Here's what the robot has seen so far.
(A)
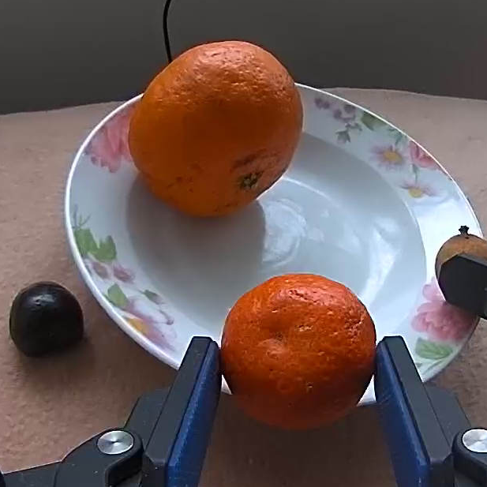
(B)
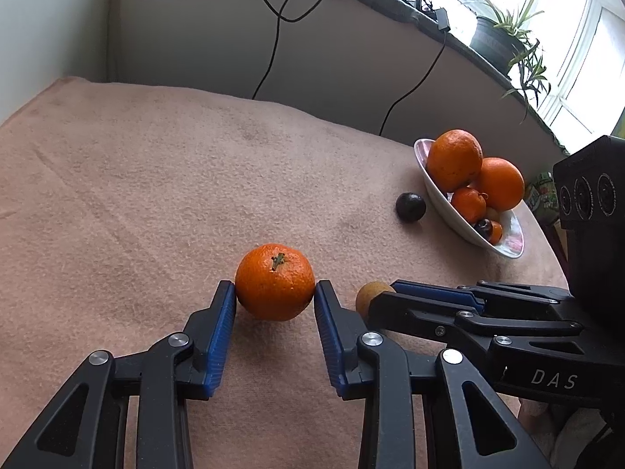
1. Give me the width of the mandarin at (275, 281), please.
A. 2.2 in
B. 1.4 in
B
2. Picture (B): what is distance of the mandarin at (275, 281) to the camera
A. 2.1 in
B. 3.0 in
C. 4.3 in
C
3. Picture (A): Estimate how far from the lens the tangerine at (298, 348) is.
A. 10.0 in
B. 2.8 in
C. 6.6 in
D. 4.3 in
D
